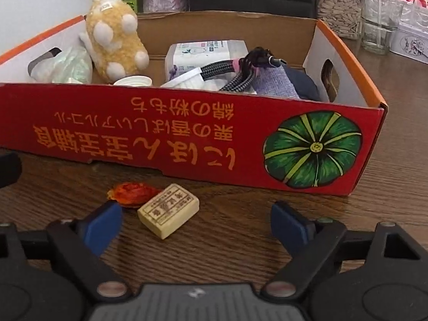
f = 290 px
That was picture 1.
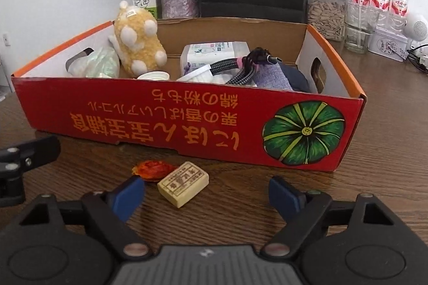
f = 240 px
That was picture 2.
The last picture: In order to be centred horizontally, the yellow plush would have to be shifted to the right.
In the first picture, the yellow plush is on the left.
